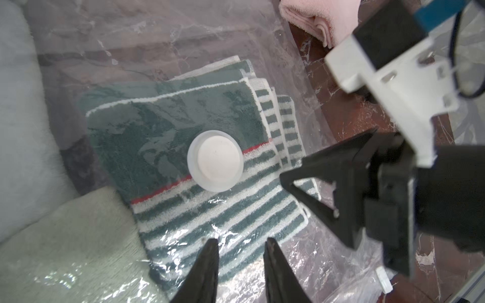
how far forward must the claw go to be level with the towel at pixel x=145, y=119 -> about 2.9 inches
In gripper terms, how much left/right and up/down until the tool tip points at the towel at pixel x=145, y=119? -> left by 3.1 inches, up by 1.8 inches
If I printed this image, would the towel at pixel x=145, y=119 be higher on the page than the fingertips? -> yes
